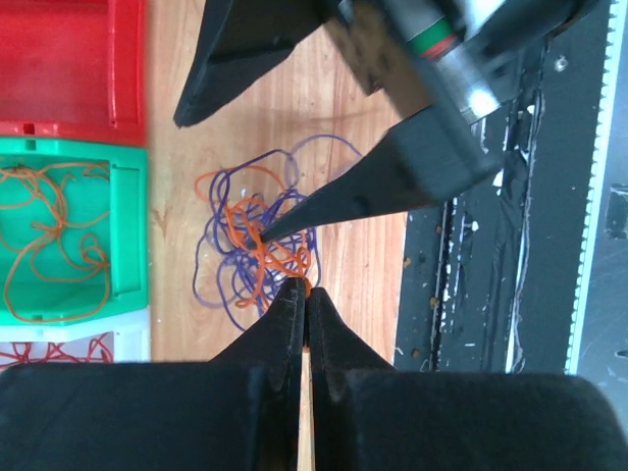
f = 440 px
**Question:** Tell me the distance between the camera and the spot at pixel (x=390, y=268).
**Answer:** Roughly 0.375 m.

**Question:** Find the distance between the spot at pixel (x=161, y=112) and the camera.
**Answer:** Depth: 0.347 m.

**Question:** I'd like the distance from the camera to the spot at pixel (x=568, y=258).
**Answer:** I'd say 0.382 m.

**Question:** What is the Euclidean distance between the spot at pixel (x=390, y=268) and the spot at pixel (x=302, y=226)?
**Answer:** They're about 0.219 m apart.

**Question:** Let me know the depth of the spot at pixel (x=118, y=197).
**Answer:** 0.310 m or so.

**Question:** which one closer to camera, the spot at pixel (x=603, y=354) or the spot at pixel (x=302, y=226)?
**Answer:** The closer one is the spot at pixel (x=302, y=226).

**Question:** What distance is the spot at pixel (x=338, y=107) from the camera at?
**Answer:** It's roughly 0.357 m from the lens.

